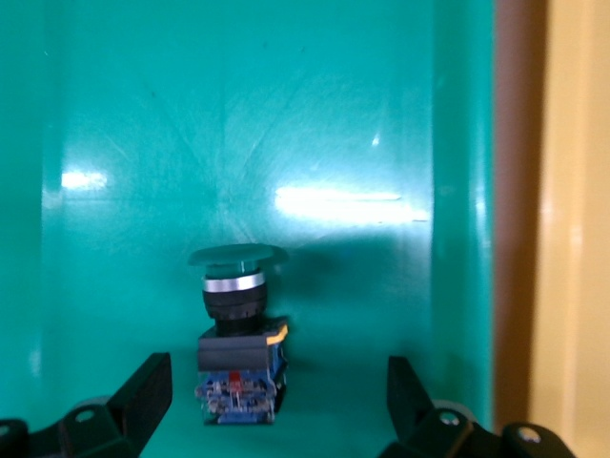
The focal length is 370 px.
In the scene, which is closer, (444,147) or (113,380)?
(444,147)

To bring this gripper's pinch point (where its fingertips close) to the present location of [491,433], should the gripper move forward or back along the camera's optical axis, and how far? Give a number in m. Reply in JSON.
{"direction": "back", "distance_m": 0.058}

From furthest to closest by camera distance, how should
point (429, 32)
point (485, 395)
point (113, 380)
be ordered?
point (113, 380), point (429, 32), point (485, 395)

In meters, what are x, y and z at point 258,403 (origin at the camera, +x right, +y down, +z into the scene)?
(-0.022, 0.076, 0.162)

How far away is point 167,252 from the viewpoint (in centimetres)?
19.6

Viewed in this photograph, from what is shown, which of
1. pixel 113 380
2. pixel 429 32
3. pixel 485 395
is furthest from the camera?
pixel 113 380

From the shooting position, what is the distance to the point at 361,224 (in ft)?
0.597

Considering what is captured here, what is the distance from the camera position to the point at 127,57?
200mm

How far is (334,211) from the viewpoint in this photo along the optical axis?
184 mm

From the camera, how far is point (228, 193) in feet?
0.629

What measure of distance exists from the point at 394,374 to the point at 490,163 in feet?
0.315

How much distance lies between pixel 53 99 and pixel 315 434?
0.754ft

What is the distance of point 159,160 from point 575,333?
223 mm

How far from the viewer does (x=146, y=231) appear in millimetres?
198

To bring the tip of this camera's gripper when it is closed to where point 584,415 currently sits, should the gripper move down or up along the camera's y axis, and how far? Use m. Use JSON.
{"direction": "down", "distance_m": 0.026}

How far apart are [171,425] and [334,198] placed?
0.485 feet

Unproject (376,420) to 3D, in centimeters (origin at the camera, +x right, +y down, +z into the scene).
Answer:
(3.4, 9.3, 18.0)

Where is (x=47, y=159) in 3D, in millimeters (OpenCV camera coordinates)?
(-146, -40, 205)

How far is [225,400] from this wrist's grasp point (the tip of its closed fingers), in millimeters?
30

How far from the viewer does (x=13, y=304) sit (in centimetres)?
19.5

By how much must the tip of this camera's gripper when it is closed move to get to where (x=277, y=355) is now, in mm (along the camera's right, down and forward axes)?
(-3, -1, 10)

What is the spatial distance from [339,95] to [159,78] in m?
0.098

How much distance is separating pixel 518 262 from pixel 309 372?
11.2 cm

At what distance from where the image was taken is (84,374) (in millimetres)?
201

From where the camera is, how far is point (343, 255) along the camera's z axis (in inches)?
7.21

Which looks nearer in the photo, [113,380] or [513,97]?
[513,97]

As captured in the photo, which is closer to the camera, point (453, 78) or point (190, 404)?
point (453, 78)
